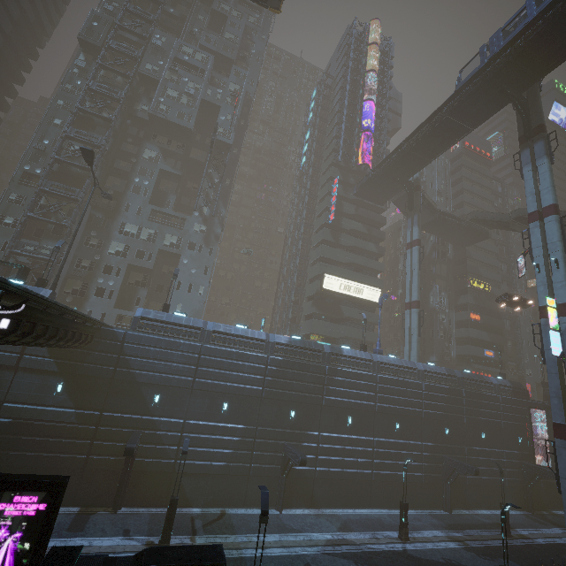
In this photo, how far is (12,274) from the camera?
31.2 meters

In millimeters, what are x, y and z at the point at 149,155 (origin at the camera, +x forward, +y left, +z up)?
(41219, 19386, 18613)

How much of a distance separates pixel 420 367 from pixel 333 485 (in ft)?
51.6

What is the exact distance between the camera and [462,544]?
2234 centimetres

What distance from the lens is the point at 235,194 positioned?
72.2m

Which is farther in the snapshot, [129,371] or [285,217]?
[285,217]

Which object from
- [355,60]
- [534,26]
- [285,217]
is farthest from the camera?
[285,217]

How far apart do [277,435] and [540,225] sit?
98.9ft

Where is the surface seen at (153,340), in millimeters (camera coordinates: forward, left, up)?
(23000, 10530, -4708)

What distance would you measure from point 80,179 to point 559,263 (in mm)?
51694

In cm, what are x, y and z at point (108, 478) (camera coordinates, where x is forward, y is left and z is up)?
(2019, 1246, -1397)

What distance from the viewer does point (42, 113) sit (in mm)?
64562

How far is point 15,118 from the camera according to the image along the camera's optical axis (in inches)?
2532

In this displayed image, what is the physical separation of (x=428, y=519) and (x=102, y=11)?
78.0 metres

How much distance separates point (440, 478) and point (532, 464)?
12750 millimetres

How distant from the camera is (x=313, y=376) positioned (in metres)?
27.0

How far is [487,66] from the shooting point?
1093 inches

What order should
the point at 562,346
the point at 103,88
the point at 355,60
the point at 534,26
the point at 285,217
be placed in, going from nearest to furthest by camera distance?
the point at 562,346 < the point at 534,26 < the point at 103,88 < the point at 355,60 < the point at 285,217

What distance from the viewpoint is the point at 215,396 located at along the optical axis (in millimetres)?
23828

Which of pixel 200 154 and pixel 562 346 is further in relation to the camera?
pixel 200 154

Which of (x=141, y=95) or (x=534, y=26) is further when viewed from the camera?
(x=141, y=95)

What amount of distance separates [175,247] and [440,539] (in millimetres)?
41246

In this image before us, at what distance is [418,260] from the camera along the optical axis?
3891cm
